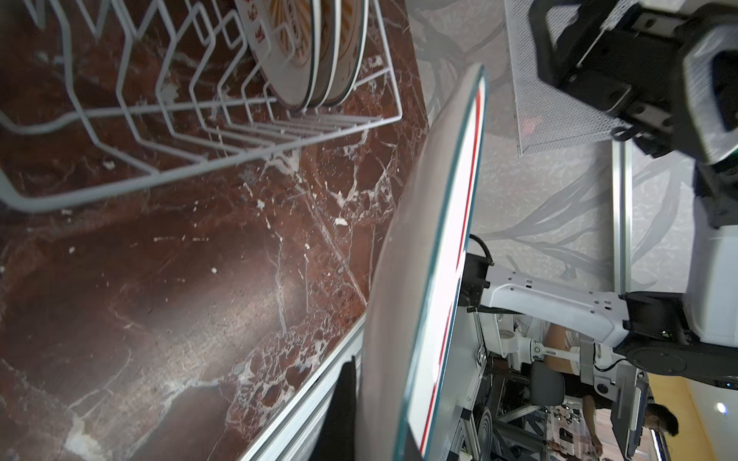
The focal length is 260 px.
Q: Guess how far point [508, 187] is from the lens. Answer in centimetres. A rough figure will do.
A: ~69 cm
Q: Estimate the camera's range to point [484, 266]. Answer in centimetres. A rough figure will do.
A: ~47 cm
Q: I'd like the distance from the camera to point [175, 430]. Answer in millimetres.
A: ~231 mm
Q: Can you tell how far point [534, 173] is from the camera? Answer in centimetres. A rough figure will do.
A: ~65 cm
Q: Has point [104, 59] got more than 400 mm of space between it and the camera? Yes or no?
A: no
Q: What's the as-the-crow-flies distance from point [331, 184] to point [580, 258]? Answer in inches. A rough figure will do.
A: ~26 in
